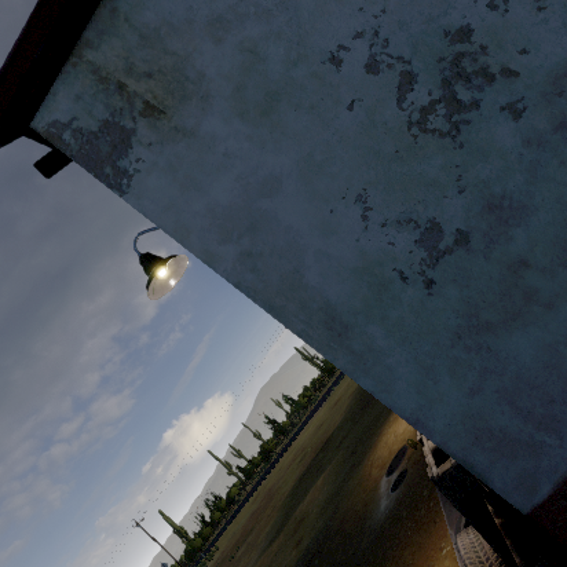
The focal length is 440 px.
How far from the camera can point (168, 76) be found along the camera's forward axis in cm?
229

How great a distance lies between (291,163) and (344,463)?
38.8 feet

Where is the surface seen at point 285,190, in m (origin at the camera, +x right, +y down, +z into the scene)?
(0.01, -0.45, 2.16)

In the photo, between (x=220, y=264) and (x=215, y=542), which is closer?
(x=220, y=264)

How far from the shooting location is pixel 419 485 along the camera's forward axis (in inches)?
233

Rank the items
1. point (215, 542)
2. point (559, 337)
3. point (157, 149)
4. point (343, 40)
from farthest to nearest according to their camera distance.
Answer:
1. point (215, 542)
2. point (157, 149)
3. point (343, 40)
4. point (559, 337)

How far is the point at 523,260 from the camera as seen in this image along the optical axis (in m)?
1.94

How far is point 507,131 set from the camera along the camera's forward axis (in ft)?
6.44

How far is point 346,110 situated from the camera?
6.91ft

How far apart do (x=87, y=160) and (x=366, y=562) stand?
5953 mm

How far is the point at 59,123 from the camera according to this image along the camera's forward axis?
242cm

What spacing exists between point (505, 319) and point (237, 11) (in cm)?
194

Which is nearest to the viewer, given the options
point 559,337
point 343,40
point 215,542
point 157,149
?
point 559,337

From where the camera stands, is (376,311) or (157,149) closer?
(376,311)

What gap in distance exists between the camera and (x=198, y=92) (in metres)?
2.26

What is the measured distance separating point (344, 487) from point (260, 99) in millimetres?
10186

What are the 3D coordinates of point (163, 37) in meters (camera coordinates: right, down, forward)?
(-0.63, -1.27, 2.31)

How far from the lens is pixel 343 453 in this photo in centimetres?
1345

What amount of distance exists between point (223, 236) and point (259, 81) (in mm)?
771

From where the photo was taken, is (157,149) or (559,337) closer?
(559,337)

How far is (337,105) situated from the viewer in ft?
6.93

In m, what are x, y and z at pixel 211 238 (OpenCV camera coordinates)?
(-0.37, -0.22, 2.23)

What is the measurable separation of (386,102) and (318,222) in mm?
616
